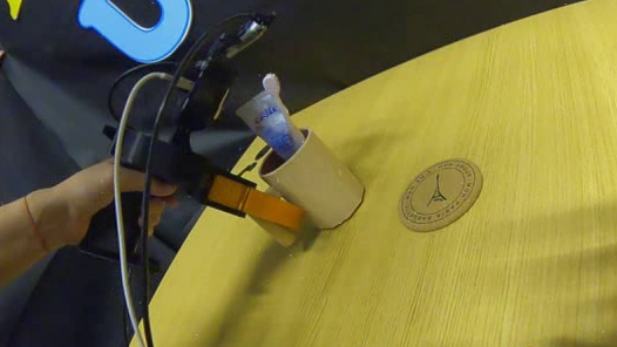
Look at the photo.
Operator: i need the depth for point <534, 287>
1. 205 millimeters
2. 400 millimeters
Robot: 1. 205 millimeters
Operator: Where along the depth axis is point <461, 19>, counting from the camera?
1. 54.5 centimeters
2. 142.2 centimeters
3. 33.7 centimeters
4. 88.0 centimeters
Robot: 1. 54.5 centimeters
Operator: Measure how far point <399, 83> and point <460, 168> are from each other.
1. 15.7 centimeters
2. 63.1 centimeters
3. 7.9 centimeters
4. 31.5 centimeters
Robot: 4. 31.5 centimeters
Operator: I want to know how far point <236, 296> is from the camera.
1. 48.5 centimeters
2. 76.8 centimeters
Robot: 1. 48.5 centimeters
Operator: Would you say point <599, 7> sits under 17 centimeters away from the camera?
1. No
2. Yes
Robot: 1. No
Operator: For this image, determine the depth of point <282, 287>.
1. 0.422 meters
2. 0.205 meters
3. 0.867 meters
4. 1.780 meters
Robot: 1. 0.422 meters
